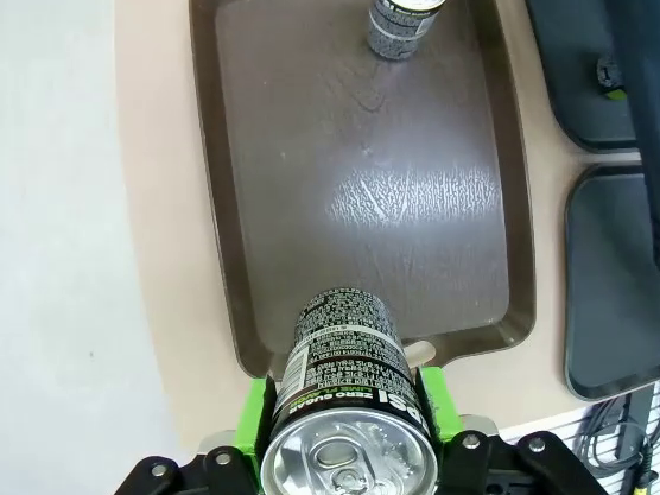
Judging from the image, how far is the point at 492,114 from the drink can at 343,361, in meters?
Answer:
It's about 0.332 m.
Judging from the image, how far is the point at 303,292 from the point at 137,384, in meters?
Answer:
It's about 0.253 m.
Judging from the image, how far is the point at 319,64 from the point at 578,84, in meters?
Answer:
It's about 0.269 m.
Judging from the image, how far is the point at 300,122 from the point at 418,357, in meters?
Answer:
It's about 0.245 m.
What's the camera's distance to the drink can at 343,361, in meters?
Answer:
Estimated at 0.136 m.
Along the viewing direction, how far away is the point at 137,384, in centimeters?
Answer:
It's 46.8 cm away.
